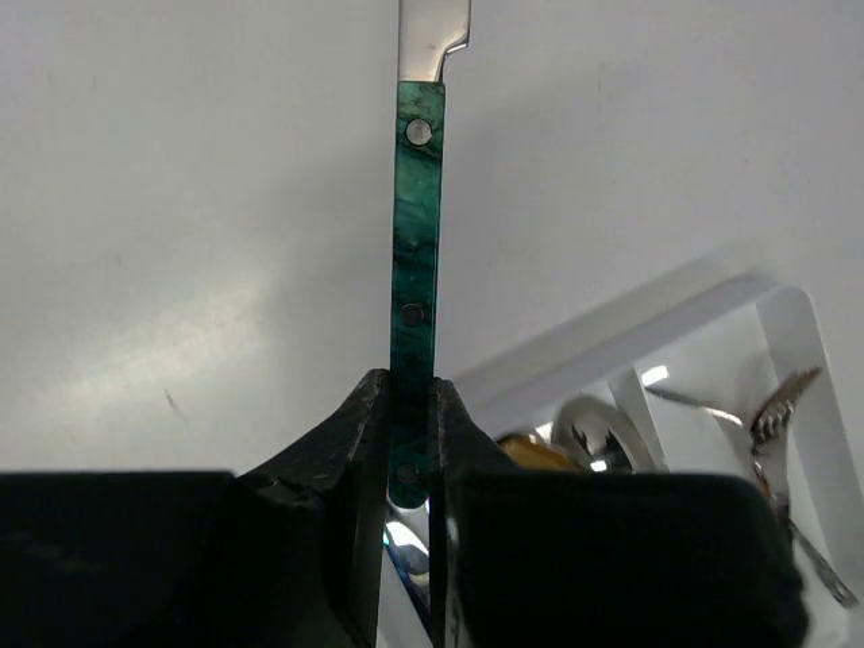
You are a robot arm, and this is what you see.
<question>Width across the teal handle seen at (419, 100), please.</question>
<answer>approximately 11 millimeters</answer>
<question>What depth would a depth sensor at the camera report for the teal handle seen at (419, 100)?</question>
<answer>approximately 129 millimeters</answer>
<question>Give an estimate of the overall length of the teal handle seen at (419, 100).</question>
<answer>approximately 112 millimeters</answer>
